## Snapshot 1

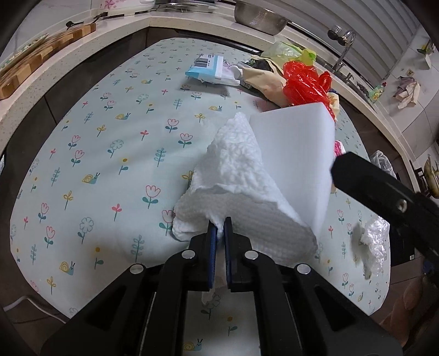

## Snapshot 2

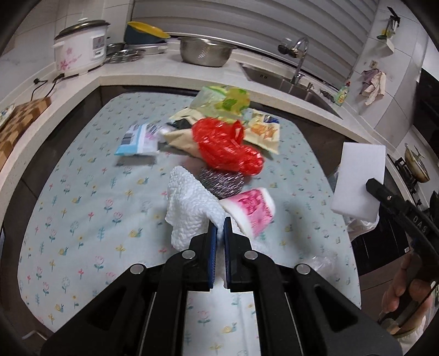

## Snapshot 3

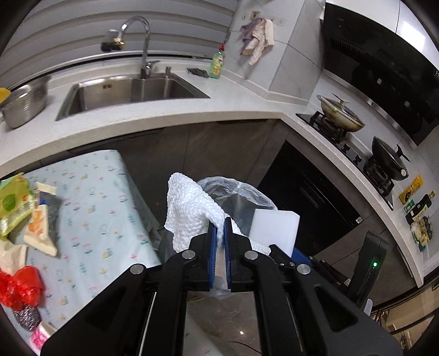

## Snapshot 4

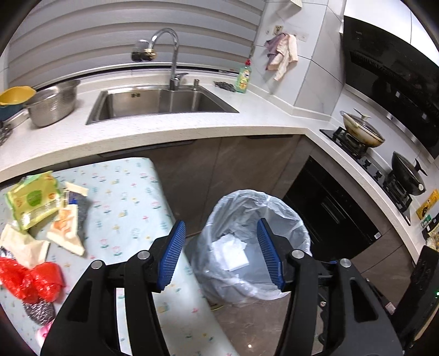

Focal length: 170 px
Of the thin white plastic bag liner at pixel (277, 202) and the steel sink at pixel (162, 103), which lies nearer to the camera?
The thin white plastic bag liner
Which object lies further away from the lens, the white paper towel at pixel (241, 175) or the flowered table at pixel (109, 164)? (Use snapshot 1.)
The flowered table
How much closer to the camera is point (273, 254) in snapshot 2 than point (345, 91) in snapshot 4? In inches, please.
26 inches
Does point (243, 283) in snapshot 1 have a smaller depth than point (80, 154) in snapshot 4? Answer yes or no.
Yes
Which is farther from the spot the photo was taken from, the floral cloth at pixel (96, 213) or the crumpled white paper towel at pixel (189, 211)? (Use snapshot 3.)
The floral cloth
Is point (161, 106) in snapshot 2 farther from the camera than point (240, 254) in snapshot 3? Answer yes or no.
Yes
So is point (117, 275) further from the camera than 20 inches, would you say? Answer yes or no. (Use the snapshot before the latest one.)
No
